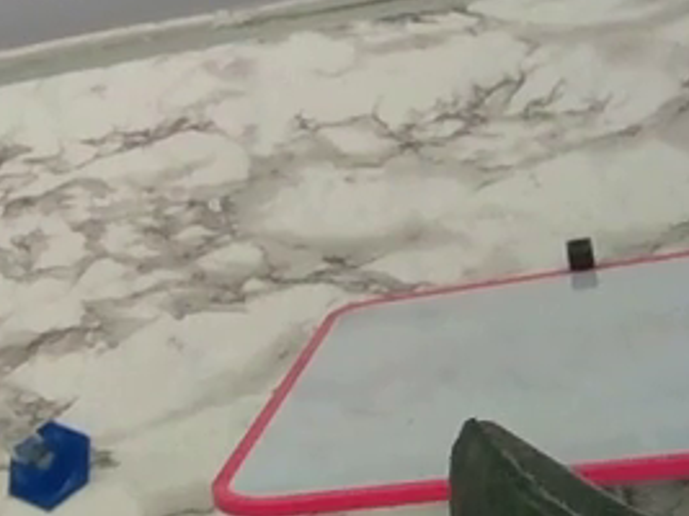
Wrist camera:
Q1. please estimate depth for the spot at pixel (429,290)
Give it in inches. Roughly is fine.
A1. 25 inches.

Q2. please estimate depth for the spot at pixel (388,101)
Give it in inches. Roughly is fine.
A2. 29 inches.

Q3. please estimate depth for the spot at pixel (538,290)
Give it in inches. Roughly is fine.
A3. 22 inches.

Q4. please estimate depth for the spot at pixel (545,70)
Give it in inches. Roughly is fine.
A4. 29 inches.

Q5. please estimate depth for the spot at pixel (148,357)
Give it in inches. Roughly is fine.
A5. 27 inches.

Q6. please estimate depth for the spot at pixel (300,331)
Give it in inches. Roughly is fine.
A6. 26 inches.

